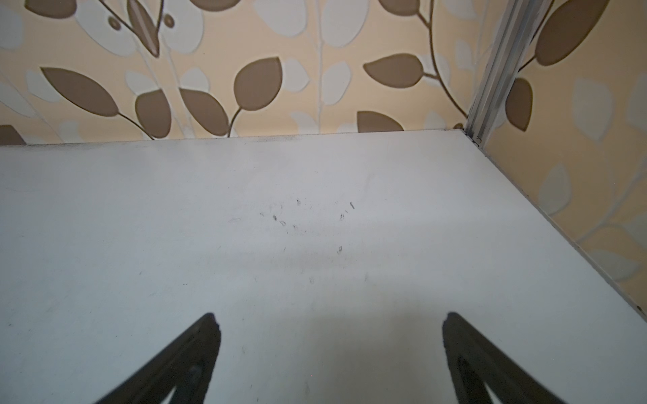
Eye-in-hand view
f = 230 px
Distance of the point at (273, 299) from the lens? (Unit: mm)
205
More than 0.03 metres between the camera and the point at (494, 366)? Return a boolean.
True
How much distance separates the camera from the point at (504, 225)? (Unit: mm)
260
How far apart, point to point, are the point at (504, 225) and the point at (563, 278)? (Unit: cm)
7
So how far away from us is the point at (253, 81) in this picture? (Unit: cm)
42
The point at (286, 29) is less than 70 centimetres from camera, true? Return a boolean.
True
